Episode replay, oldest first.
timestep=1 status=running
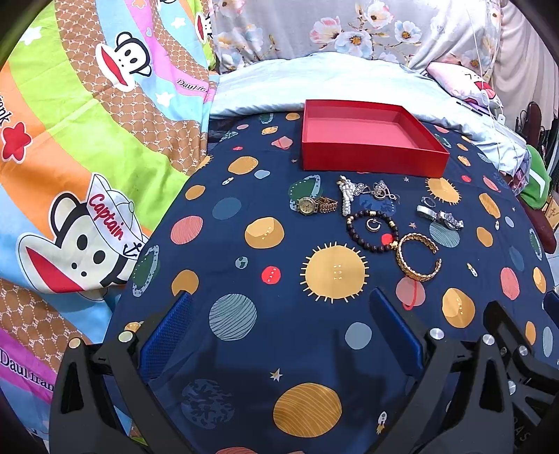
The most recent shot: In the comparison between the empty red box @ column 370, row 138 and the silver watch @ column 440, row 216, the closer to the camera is the silver watch.
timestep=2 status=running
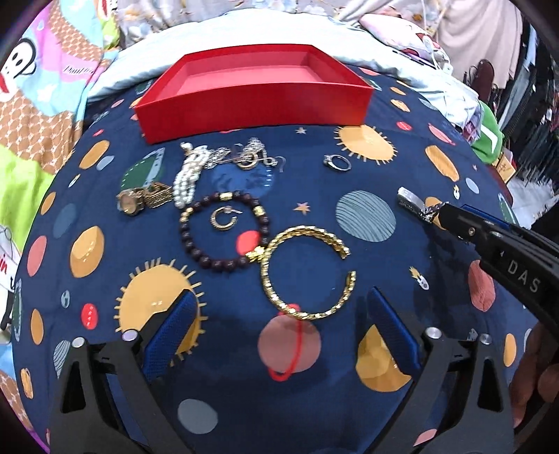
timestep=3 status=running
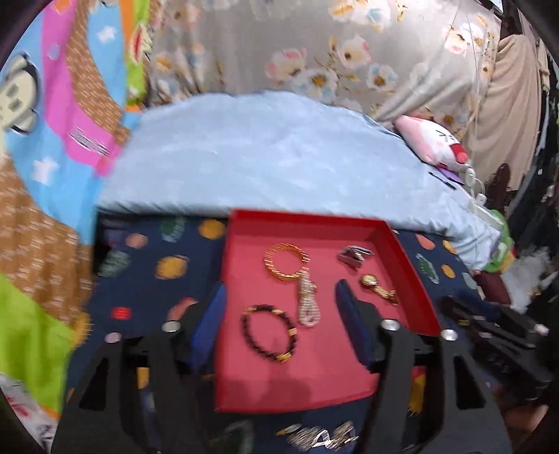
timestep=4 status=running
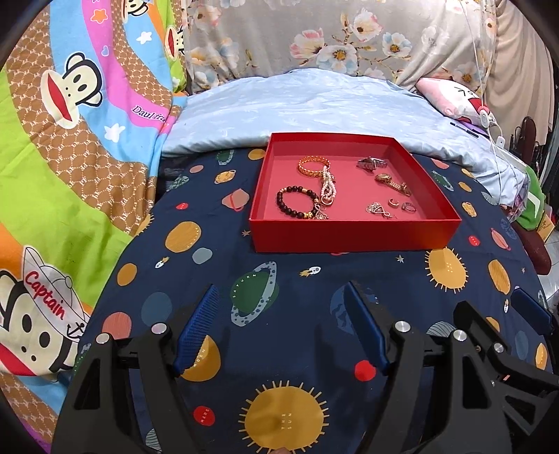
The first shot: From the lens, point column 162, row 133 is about 0.397 m away.
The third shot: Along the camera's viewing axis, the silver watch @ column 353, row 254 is 0.297 m out.
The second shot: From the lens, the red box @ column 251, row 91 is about 0.166 m away.
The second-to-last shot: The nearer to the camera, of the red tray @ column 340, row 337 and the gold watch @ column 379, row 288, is the red tray.
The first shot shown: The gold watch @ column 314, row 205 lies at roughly 0.256 m from the camera.
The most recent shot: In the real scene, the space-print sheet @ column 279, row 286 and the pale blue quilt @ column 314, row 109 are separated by 0.508 m, point to point.
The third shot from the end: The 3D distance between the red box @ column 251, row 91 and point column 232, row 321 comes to 0.184 m.
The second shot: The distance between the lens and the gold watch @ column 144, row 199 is 0.145 m.
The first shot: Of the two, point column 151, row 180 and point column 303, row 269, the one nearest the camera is point column 303, row 269.
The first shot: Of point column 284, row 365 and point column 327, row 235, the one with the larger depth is point column 327, row 235.
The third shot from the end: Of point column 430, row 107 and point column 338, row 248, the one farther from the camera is point column 430, row 107.
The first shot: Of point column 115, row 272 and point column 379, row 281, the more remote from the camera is point column 115, row 272.
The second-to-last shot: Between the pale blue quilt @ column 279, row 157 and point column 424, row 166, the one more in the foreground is the pale blue quilt @ column 279, row 157.
